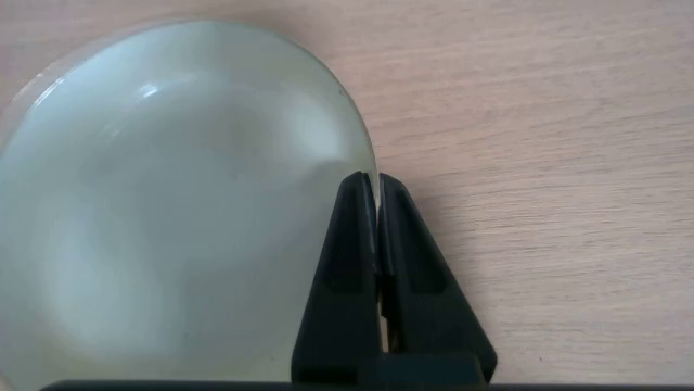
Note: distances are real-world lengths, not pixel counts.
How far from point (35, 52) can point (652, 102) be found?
321mm

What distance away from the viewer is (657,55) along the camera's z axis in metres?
0.16

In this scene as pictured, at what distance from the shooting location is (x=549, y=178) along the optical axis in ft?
0.47

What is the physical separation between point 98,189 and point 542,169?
19.0 centimetres

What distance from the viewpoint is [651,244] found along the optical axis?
13.2 centimetres

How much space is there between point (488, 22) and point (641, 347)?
151 mm

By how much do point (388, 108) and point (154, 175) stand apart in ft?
0.36

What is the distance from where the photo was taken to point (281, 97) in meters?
0.15

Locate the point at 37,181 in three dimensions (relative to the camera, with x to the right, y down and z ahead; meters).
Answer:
(-0.133, -0.006, 0.150)

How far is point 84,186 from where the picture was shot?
0.15 m

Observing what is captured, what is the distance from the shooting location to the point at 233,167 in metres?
0.15

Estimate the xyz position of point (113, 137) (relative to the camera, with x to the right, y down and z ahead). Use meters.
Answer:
(-0.104, -0.026, 0.156)

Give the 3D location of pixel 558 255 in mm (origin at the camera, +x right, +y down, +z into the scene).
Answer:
(81, 23, 134)

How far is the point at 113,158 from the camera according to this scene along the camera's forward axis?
6.13 inches

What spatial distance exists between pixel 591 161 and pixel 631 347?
7.0 centimetres

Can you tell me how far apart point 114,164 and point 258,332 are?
0.10 m

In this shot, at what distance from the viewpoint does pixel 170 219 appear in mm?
149

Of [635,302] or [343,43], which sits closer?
[635,302]

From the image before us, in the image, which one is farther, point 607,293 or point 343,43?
point 343,43

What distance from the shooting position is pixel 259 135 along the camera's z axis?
0.493ft
